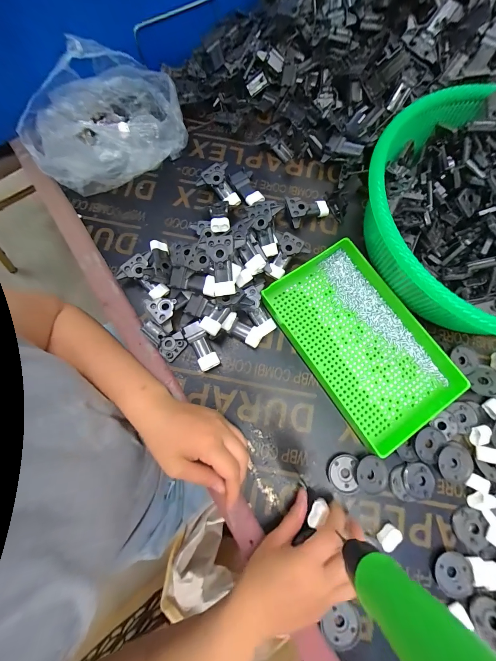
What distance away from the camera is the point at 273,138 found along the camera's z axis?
1.467 feet

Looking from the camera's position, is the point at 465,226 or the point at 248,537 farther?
the point at 465,226

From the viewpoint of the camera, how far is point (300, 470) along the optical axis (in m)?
0.328

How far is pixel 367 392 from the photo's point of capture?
34.0cm

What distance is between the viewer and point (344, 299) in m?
0.367

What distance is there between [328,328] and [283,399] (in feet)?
0.370

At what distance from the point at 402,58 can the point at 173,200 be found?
1.287 ft

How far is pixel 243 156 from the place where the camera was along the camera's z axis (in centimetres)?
44.0

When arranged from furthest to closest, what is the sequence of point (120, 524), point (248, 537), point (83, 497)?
point (248, 537) > point (120, 524) > point (83, 497)

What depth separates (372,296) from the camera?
36.2 centimetres

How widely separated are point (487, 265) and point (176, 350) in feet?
1.314

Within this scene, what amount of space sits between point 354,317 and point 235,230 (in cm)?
20.1

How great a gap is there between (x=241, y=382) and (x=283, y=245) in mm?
201

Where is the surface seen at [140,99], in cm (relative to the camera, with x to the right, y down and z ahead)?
(-16.9, -36.7, 41.1)

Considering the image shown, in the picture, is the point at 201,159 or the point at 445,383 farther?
the point at 201,159

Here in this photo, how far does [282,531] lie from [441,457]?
0.706 ft

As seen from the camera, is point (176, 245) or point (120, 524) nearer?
point (120, 524)

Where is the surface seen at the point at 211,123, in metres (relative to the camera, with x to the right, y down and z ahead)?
(-0.064, -0.366, 0.456)

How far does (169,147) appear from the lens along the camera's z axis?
394mm

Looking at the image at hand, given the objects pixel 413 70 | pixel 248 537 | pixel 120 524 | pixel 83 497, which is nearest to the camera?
pixel 83 497

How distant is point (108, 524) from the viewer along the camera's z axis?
9.59 inches

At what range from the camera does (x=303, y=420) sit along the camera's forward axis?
1.118 feet

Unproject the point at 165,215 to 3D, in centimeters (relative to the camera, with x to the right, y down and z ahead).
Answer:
(-13.0, -18.2, 41.3)
